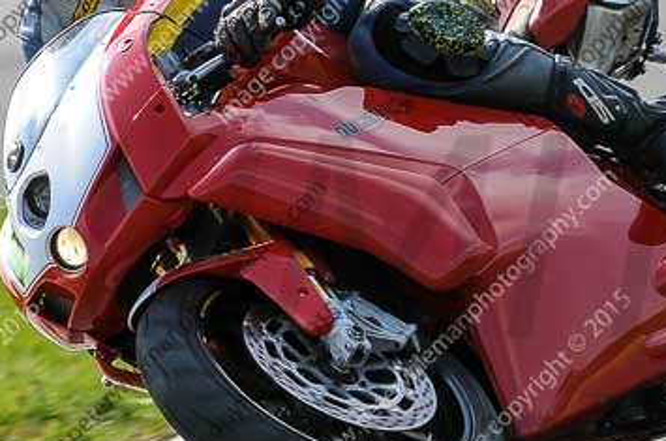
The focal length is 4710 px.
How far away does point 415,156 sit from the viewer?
1064 cm

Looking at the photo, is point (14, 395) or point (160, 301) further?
point (14, 395)

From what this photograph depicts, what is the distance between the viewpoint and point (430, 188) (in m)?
10.6

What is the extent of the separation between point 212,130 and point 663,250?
1.35 m

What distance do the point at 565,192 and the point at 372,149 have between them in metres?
0.66

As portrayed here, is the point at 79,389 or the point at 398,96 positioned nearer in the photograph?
the point at 398,96

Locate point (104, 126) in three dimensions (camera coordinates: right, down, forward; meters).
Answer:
(-0.50, -0.20, 10.22)

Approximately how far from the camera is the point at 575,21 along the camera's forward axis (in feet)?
38.4

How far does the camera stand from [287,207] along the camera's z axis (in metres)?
10.2

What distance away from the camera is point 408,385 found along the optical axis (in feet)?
33.5

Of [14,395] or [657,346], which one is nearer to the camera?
[657,346]

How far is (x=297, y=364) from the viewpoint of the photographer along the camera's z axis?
9.99 meters

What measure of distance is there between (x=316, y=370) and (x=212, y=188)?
17.7 inches

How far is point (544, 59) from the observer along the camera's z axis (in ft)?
36.9

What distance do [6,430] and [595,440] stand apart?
16.0 feet

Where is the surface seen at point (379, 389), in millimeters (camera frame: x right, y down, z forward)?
(101, 362, 10122)

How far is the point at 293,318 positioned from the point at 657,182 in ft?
6.21

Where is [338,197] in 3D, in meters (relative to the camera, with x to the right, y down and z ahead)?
(0.01, -0.05, 10.33)

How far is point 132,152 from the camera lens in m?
10.1

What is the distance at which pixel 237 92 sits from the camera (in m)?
10.5

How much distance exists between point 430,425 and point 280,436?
0.79 meters
